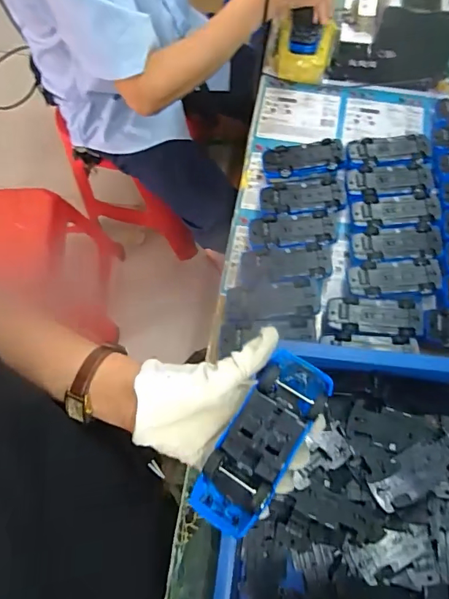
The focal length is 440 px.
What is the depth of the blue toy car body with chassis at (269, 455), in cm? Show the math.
Edge pixels: (307, 361), (214, 527)
Real span ≈ 14.2 cm
Span in the image = sqrt((307 - 214)^2 + (527 - 361)^2) = 190 px
Distance from the camera = focal length * real span / span in the image = 440 * 14.2 / 190 = 32.9 cm
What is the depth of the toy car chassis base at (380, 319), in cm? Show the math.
Edge pixels: (325, 315), (422, 319)
Real span ≈ 13.2 cm
Span in the image = sqrt((422 - 325)^2 + (319 - 315)^2) = 97 px
Distance from the camera = focal length * real span / span in the image = 440 * 13.2 / 97 = 59.9 cm
